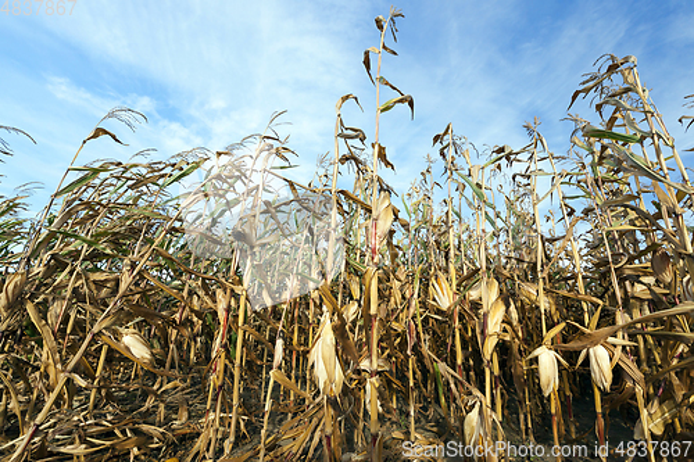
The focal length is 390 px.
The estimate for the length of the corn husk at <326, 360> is 25.0 cm.
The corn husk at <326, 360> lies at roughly 116.7 cm from the camera.
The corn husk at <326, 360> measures 9.3 cm across.
